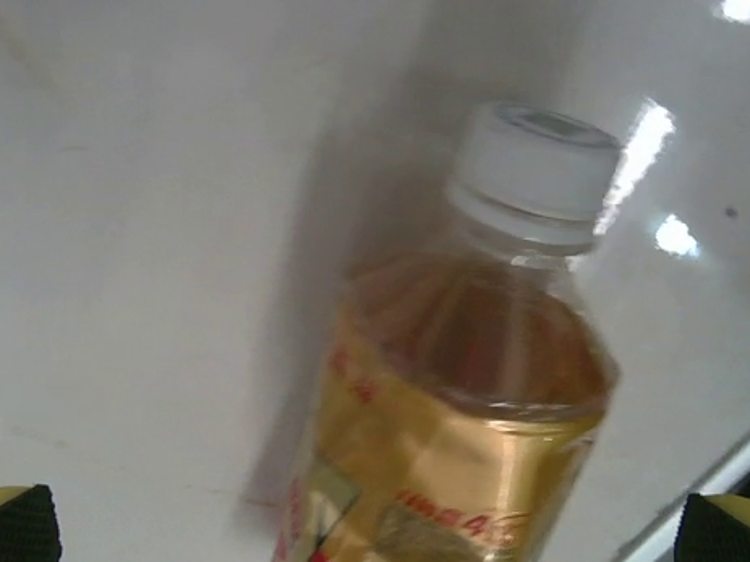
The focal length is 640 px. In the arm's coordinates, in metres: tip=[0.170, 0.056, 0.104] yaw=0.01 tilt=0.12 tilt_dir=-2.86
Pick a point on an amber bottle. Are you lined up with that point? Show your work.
Amber bottle: pixel (452, 457)
Going straight down, the gripper lands at: (388, 384)
Error right in the image ≈ 0.013 m
Error up in the image ≈ -0.011 m
Image right, in the arm's axes = (cos(yaw), sin(yaw)) = (cos(0.01), sin(0.01)) = (1.000, 0.010)
Image up, in the arm's axes = (-sin(yaw), cos(yaw)) = (-0.010, 1.000)
Move = error right · image right + error up · image up = 0.013 · (1.000, 0.010) + (-0.011) · (-0.010, 1.000) = (0.013, -0.011) m
New position = tip + move = (0.170, 0.056) + (0.013, -0.011) = (0.183, 0.045) m
Distance to move = √(0.013² + (-0.011)²) = 0.017 m
Lined up (within 0.02 m)? 0.017 < 0.02, so yes
